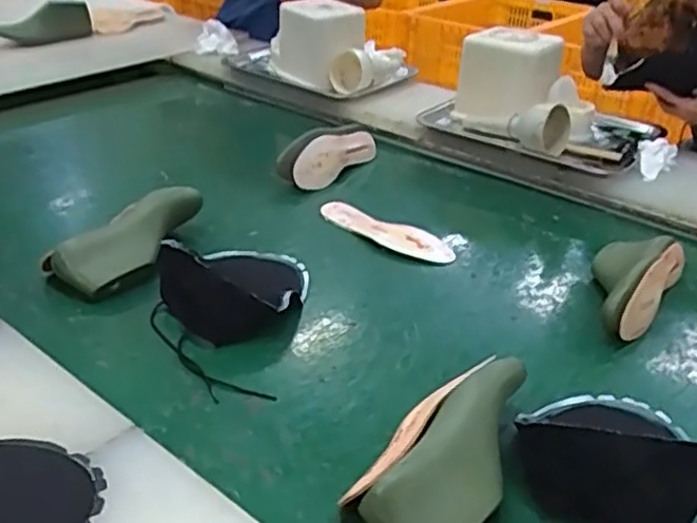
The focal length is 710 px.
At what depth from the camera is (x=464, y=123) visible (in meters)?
1.403

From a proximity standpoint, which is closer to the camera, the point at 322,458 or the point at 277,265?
the point at 322,458

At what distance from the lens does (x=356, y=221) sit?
1092 mm

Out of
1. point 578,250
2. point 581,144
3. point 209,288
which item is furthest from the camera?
point 581,144

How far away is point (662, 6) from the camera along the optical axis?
1431mm

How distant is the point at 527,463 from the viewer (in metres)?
0.639

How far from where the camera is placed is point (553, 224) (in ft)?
3.848

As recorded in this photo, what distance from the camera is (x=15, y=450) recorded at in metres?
0.597

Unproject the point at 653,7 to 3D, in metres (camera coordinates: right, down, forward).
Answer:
(0.606, -0.505, 1.438)

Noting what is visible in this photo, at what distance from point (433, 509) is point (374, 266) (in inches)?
18.57

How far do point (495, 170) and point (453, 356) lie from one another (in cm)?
55.5

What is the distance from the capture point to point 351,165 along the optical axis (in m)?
1.331

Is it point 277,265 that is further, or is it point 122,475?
point 277,265

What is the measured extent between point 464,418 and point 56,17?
166.7cm

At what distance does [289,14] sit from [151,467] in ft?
3.735

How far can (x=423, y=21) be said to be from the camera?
2488mm

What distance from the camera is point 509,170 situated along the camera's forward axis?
4.247 ft

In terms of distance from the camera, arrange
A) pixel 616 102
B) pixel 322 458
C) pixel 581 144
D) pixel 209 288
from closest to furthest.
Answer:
pixel 322 458
pixel 209 288
pixel 581 144
pixel 616 102

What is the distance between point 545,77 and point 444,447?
90.1 cm

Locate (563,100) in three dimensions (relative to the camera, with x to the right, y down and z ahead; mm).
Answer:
(384, -288, 1285)

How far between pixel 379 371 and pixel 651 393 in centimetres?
29.6

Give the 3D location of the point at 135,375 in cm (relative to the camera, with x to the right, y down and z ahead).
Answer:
(-23.7, 12.7, 77.7)

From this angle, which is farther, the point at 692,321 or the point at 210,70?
the point at 210,70
